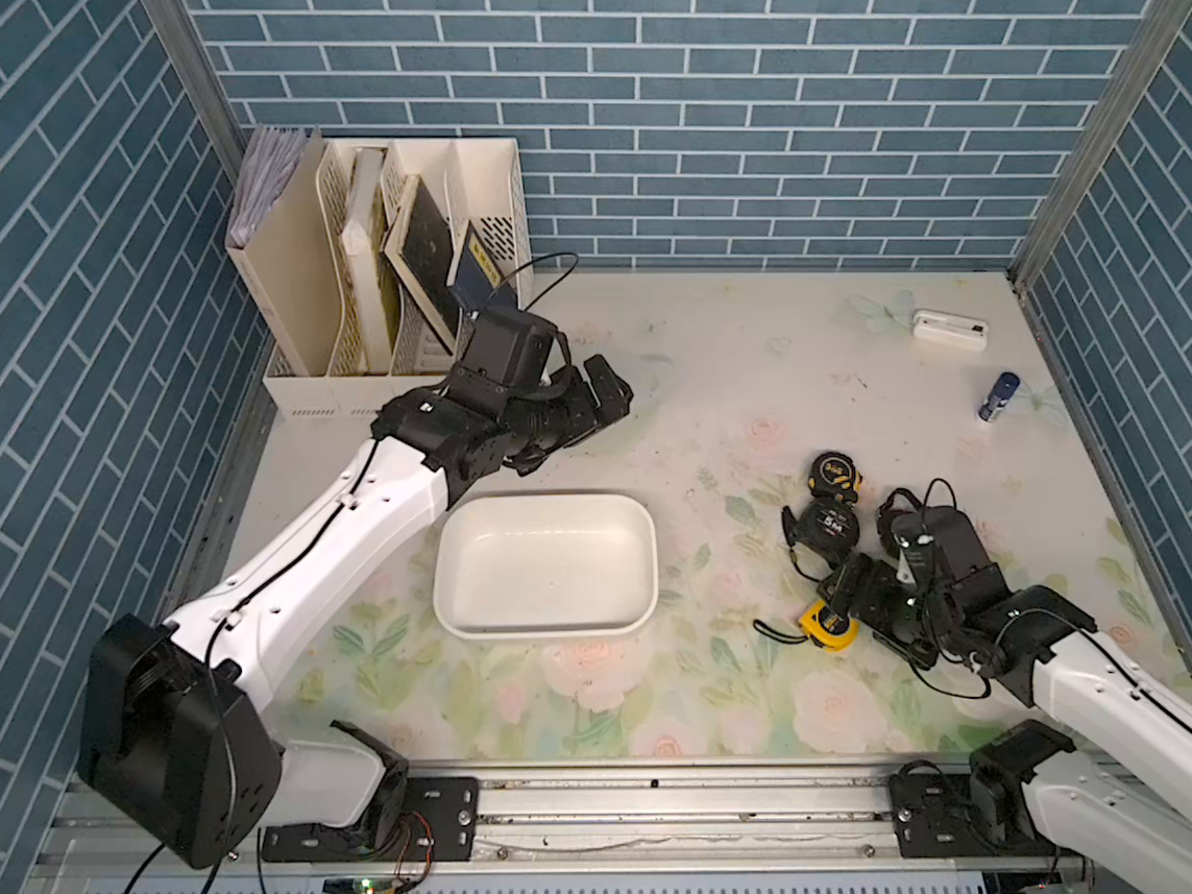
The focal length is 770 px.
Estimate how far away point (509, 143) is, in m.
1.021
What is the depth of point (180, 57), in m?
0.947
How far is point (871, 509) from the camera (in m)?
0.974
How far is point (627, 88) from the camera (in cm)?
102.3
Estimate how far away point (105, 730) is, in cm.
41.9
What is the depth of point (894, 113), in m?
1.046
